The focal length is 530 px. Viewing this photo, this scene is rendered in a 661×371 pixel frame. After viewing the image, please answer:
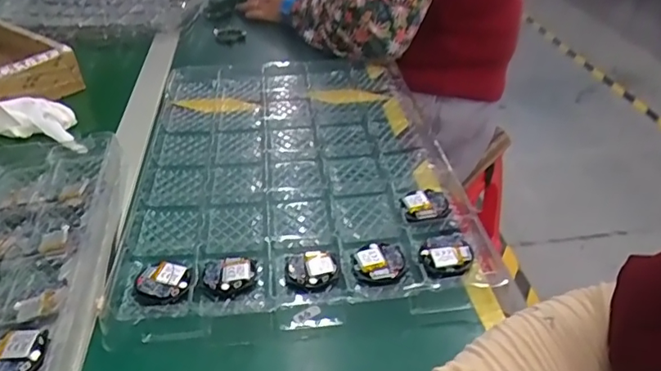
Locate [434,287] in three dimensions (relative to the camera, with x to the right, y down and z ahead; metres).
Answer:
(0.079, 0.077, 0.406)

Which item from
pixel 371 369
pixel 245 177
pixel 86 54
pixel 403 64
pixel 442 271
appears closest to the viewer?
pixel 371 369

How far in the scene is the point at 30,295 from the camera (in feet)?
1.330

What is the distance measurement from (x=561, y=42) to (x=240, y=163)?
92.43 inches

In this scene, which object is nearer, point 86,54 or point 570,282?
point 86,54

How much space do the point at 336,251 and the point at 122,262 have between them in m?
0.174

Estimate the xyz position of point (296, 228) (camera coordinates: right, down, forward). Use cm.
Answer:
(-3.1, 3.9, 48.0)

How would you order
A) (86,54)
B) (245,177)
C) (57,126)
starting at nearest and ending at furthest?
(245,177), (57,126), (86,54)

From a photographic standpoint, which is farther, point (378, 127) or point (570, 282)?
point (570, 282)

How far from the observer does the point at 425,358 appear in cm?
38.1

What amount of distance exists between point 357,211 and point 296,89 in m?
0.242

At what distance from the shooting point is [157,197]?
51.2cm

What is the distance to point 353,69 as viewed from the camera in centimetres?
70.5

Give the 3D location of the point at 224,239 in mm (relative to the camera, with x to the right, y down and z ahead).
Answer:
(-93, 48, 468)

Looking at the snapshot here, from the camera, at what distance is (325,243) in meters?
0.461

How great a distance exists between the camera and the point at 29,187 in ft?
1.669

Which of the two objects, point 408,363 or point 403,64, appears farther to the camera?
point 403,64

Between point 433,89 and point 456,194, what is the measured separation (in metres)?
0.578

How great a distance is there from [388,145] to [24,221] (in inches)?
14.08

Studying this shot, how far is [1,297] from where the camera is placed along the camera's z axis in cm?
40.5

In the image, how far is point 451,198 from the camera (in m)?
0.503

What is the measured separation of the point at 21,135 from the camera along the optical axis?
62.2 cm

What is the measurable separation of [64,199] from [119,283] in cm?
13.9
